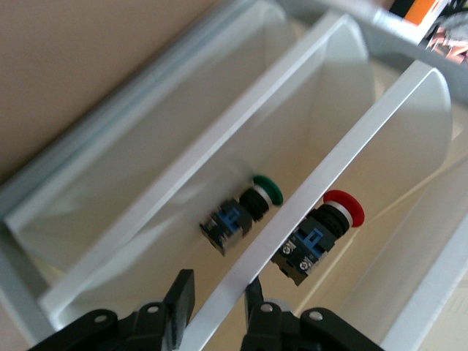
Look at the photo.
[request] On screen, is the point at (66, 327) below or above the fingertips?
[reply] Below
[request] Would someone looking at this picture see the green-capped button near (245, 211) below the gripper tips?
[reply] No
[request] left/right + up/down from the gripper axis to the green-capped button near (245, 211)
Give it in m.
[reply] 0.018 meters right, 0.025 meters up
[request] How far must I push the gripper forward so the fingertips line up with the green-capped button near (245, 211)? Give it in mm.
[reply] About 93 millimeters
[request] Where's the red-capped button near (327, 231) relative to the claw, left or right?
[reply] Right
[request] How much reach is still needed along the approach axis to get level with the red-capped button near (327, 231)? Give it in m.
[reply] About 0.067 meters
